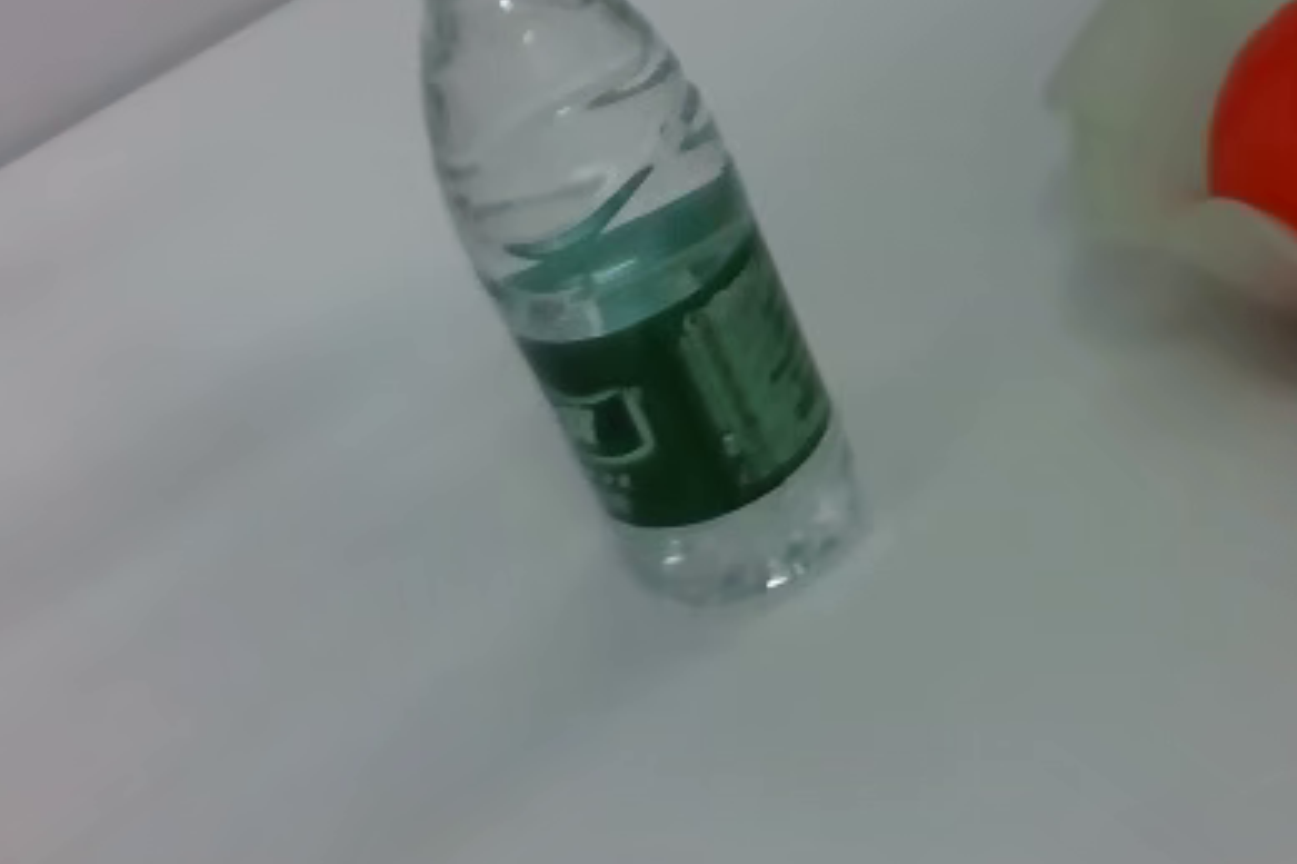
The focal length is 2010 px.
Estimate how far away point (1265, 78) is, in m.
0.453
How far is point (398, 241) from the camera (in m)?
0.688
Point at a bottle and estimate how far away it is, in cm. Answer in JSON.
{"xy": [595, 198], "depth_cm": 40.5}
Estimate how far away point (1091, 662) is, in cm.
41.2
